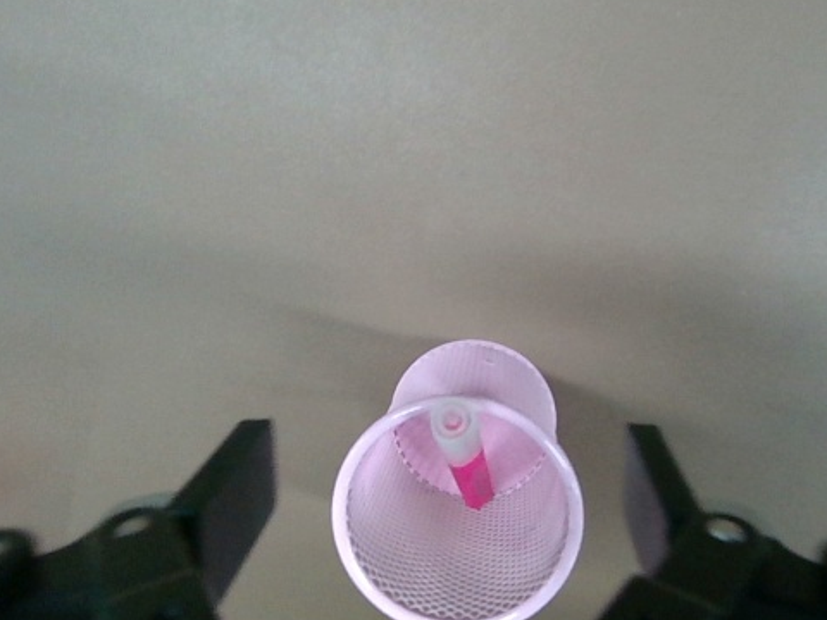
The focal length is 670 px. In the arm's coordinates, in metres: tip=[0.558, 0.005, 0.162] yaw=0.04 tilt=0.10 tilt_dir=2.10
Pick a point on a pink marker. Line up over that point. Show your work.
Pink marker: at (457, 434)
Where the gripper would land: (469, 403)
Gap right in the image: about -0.002 m
Gap up in the image: about -0.007 m
Image right, in the arm's axes = (cos(yaw), sin(yaw)) = (cos(0.04), sin(0.04)) = (0.999, 0.040)
Image up, in the arm's axes = (-sin(yaw), cos(yaw)) = (-0.040, 0.999)
Move = gap right * image right + gap up * image up = -0.002 * (0.999, 0.040) + (-0.007) * (-0.040, 0.999) = (-0.002, -0.007) m
Target = tip + move = (0.558, 0.005) + (-0.002, -0.007) = (0.556, -0.002) m
Distance to move = sqrt((-0.002)^2 + (-0.007)^2) = 0.007 m
Lined up to begin with (within 0.02 m)? 0.007 < 0.02, so yes
